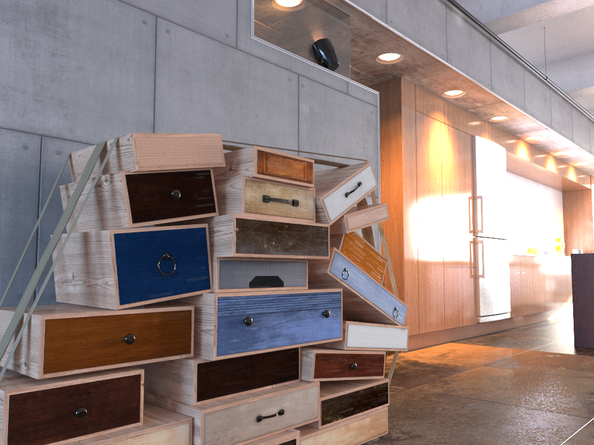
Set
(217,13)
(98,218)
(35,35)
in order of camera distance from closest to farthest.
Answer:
(98,218), (35,35), (217,13)

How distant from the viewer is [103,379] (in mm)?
1536

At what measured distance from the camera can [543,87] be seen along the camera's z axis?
6.89m

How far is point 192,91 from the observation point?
264 cm

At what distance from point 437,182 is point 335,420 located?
380 centimetres

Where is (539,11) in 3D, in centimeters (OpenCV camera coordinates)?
(228, -231, 532)

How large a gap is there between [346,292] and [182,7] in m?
1.66

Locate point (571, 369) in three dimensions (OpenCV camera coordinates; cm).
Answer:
(199, 107, 405)

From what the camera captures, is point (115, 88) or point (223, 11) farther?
point (223, 11)

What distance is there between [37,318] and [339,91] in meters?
2.63

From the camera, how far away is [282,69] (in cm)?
314

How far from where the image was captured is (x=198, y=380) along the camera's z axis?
176 cm

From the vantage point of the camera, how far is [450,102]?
19.3 ft

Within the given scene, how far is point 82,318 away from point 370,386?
4.56ft

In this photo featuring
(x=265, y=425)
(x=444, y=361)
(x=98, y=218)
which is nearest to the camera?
(x=98, y=218)

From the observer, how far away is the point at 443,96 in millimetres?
5680

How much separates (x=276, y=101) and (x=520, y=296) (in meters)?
5.39

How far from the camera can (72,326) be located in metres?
1.47

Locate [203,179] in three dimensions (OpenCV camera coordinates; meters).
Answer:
(-0.41, -0.19, 1.84)

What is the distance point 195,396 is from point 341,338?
749 mm

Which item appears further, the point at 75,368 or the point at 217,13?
the point at 217,13

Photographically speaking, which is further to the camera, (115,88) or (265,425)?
(115,88)

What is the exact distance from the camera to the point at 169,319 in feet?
5.61
